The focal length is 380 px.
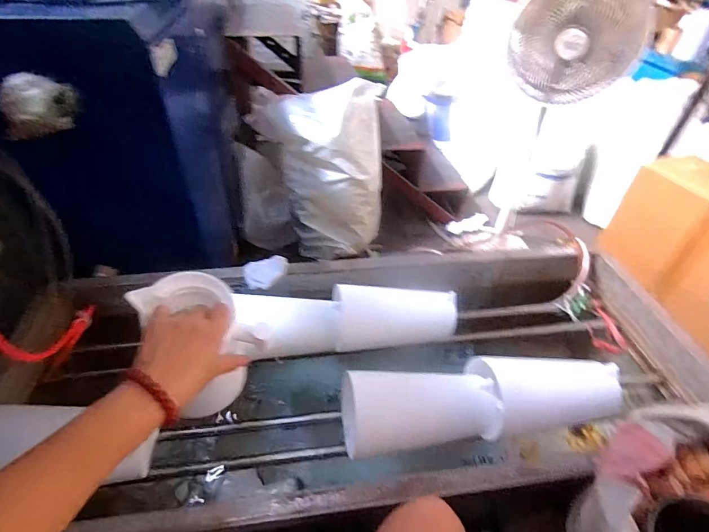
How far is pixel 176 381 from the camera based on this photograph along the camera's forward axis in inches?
13.89

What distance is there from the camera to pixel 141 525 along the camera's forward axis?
47.4 centimetres

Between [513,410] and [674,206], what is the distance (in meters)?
0.66

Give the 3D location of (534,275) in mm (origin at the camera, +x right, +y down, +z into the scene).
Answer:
(416, 23, 884)

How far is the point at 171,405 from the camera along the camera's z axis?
1.133ft

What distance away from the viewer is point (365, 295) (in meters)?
0.73

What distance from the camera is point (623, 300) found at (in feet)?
2.77

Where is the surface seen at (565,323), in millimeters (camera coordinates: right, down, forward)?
(494, 136, 898)

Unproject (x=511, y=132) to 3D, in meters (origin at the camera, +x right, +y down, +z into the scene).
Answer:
(0.737, -0.626, 1.796)

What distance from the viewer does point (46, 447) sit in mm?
279

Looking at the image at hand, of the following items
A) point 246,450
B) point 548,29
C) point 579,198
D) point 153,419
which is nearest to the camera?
point 153,419

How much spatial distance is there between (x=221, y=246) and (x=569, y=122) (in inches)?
63.65

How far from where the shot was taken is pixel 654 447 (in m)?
0.48

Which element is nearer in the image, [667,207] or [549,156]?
[667,207]

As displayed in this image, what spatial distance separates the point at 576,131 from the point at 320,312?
5.462ft

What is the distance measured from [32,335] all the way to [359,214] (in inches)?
36.23

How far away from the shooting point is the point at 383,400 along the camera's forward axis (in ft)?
2.20

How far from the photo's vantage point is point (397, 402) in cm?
66.9

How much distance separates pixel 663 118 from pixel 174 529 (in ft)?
6.69

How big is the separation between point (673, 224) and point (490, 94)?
109.5 centimetres

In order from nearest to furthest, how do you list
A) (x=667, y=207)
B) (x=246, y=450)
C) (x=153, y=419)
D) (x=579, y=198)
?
1. (x=153, y=419)
2. (x=246, y=450)
3. (x=667, y=207)
4. (x=579, y=198)

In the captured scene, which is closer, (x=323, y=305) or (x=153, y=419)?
(x=153, y=419)

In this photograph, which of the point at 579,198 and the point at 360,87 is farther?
the point at 579,198
